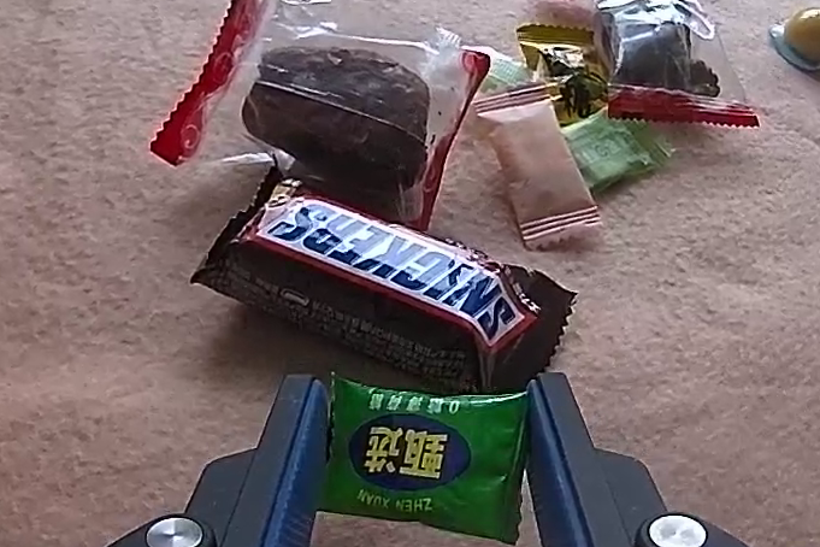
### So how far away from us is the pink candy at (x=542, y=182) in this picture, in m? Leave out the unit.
0.192

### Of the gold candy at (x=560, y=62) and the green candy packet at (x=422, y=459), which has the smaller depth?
green candy packet

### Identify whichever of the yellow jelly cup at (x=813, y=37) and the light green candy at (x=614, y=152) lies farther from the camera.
yellow jelly cup

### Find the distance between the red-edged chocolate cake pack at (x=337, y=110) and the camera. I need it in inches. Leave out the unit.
6.6

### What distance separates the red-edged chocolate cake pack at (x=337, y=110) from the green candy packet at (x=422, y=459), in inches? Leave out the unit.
3.3

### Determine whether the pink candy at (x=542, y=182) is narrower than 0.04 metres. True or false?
True

